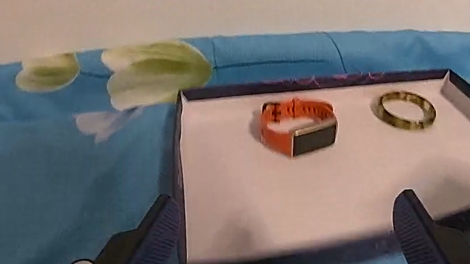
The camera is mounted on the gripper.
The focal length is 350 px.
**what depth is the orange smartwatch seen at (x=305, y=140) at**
~27 cm.

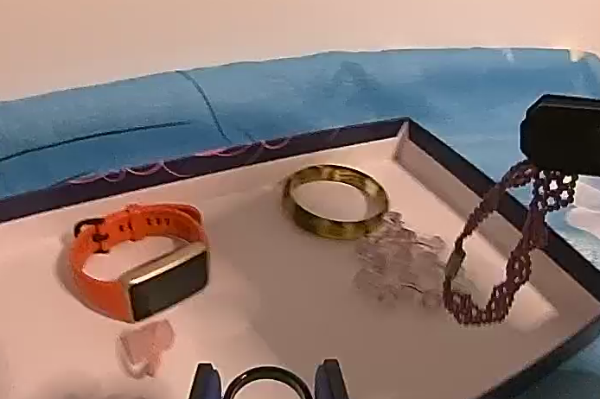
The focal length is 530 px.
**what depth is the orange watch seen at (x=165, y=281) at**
~22 cm.

